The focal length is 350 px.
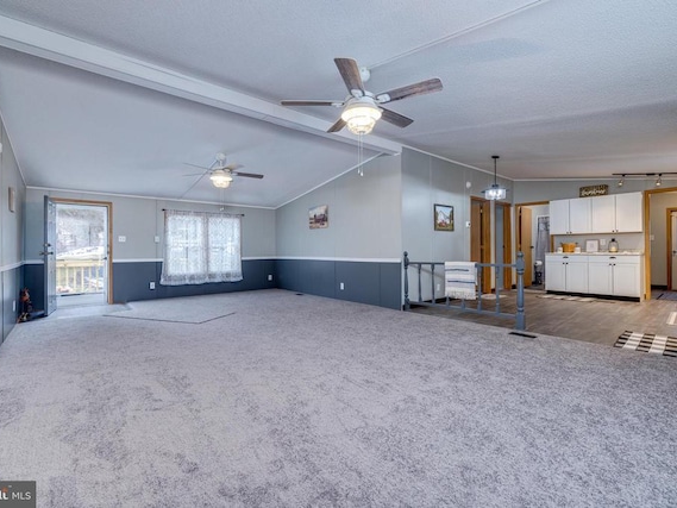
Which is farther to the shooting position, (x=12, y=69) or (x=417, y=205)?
(x=417, y=205)

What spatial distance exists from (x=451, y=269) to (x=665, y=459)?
3.76 meters

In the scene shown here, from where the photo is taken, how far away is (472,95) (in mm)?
3654

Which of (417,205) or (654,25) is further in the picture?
(417,205)

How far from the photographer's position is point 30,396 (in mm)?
2514

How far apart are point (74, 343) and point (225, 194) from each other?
4613mm

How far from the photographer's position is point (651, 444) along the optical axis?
6.28 feet

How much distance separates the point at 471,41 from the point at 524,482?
9.67 ft

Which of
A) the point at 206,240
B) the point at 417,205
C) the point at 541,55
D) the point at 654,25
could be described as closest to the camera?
the point at 654,25

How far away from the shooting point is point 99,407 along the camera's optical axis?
234 cm

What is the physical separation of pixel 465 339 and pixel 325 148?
149 inches

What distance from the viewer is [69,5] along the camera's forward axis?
242 cm

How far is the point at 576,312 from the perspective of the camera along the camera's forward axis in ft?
18.5

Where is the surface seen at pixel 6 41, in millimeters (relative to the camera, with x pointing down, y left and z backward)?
(-1621, 2528, -2636)

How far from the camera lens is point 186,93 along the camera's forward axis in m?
3.49

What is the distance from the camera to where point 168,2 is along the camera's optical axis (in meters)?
2.37

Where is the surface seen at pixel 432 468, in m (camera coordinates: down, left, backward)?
(1.04, -0.45, -1.70)

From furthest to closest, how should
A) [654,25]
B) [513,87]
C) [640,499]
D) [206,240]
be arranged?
[206,240] > [513,87] > [654,25] > [640,499]

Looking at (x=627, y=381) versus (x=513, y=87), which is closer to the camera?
(x=627, y=381)

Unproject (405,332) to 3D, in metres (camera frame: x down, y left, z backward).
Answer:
(0.98, -0.83, -4.39)

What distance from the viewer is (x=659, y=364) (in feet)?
10.4

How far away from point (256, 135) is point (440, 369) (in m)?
4.05

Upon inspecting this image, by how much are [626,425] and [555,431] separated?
1.55 feet
